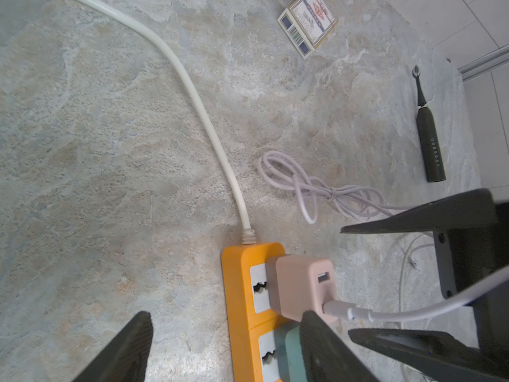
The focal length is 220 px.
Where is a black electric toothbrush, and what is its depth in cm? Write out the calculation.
Pixel: (430, 135)
Endpoints: (413, 67), (436, 181)
Size in pixels = √((436 - 413)² + (181 - 67)²) = 116 px
Physical size ≈ 21.7 cm
Depth = focal length · physical size / size in pixels = 220 · 21.7 / 116 = 41.2 cm
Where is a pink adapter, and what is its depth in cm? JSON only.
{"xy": [301, 286], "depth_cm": 16.3}
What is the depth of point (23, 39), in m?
0.154
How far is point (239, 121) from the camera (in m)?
0.229
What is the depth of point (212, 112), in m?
0.216
